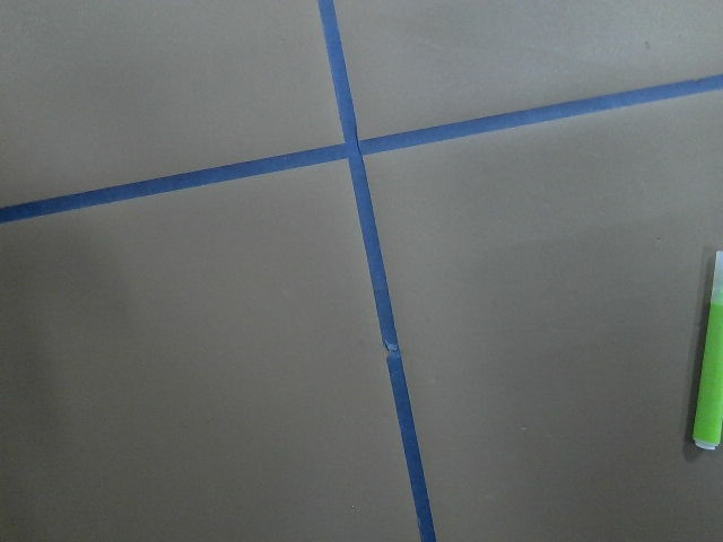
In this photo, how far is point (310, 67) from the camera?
1.126ft

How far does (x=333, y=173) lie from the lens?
13.58 inches

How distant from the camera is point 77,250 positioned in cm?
34.1

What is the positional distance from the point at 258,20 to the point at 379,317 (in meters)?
0.209

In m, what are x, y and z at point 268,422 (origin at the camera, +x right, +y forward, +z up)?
(-0.062, 0.348, -0.098)

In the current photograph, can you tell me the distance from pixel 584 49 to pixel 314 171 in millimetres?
197

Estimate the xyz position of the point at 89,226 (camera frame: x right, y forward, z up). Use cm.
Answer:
(-17.7, 34.1, 3.1)

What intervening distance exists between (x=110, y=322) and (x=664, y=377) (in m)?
0.372

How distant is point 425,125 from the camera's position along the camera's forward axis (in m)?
0.346

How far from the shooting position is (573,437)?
0.354 metres

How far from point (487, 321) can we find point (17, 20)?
36.4cm

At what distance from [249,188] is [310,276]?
70mm

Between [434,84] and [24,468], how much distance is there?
369 millimetres

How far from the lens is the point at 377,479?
13.81 inches

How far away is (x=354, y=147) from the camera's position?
1.133 feet

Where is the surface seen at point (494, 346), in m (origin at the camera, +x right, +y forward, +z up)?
(0.088, 0.351, -0.048)

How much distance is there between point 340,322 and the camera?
1.141 ft

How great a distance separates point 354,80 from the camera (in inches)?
13.56
